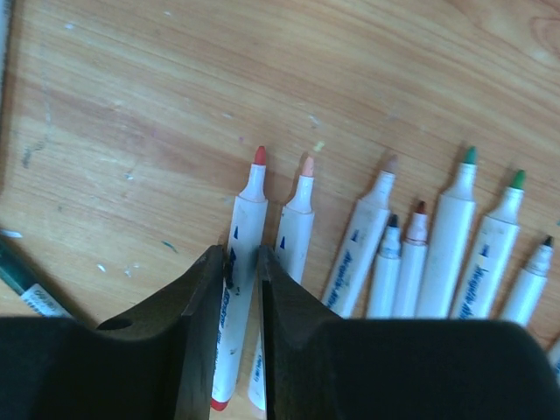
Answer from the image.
(1) How far is point x=405, y=271 located from point x=148, y=157 in mm? Leave out the unit.
Solution: 112
(2) How far is point x=517, y=286 located from point x=207, y=91 in mm? Leave out the unit.
Solution: 150
(3) How far is point x=283, y=213 located from point x=388, y=140 in mm? Leave out the unit.
Solution: 49
(4) I'd like the distance from the camera to point x=388, y=140. In mm, please. Leave out the unit.
Solution: 148
